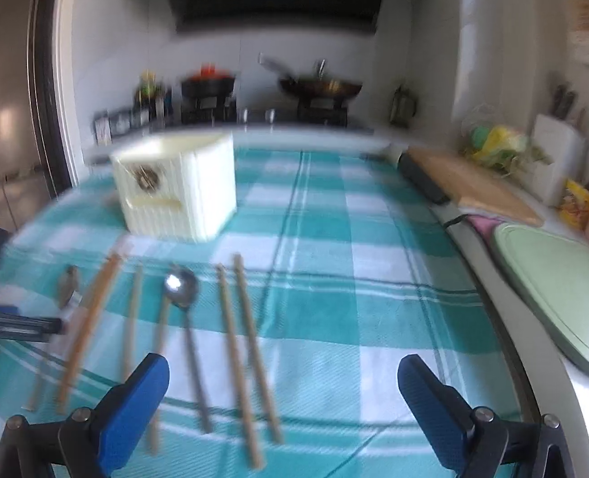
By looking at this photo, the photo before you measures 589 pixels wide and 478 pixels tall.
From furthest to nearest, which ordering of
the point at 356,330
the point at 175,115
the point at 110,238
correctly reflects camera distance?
1. the point at 175,115
2. the point at 110,238
3. the point at 356,330

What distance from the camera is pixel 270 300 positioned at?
0.29 metres

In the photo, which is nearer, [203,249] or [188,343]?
[188,343]

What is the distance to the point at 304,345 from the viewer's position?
9.42 inches

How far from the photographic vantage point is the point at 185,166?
1.019 feet

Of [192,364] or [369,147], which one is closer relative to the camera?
[192,364]

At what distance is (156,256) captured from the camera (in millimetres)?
339

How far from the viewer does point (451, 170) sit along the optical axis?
1.627 feet

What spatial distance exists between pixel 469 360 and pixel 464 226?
8.01 inches

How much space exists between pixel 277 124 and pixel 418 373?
2.835 feet

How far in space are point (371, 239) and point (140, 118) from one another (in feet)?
3.54

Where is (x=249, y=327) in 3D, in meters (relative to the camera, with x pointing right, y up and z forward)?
(-0.043, -0.084, 0.254)

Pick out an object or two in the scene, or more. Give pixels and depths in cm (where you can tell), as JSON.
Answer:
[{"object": "pale green cutting board", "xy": [567, 290]}, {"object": "holder", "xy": [179, 187], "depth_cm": 32.5}, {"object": "small spoon", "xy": [184, 295], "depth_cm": 27.0}, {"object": "wok", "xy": [324, 87], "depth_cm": 83.8}, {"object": "fridge", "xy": [3, 141]}, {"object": "wooden board", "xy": [477, 187], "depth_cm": 43.7}]

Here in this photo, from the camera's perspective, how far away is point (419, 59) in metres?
0.93

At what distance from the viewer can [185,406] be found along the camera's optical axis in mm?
178

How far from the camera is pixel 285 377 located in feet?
0.69

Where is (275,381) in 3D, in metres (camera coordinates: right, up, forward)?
(-0.015, -0.117, 0.206)

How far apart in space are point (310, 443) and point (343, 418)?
34mm
